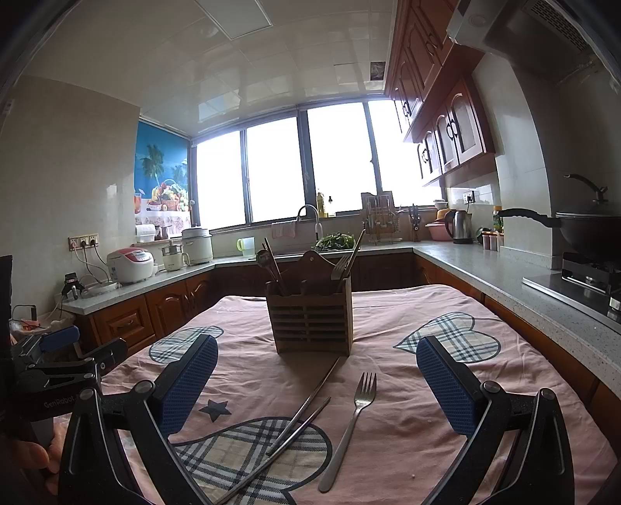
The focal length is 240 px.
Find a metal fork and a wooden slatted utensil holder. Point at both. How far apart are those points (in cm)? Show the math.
Metal fork: pixel (367, 386), depth: about 29.7 cm
Wooden slatted utensil holder: pixel (313, 318), depth: about 40.5 cm
Gap in the image plane: about 10.8 cm
Depth gap = 40.5 - 29.7 = 10.8 cm
Straight-line distance = sqrt(gap in the image plane^2 + depth gap^2) = sqrt(10.8^2 + 10.8^2) = 15.3 cm
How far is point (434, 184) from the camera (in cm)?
193.9
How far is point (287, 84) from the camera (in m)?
1.648
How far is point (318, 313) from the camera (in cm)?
40.1
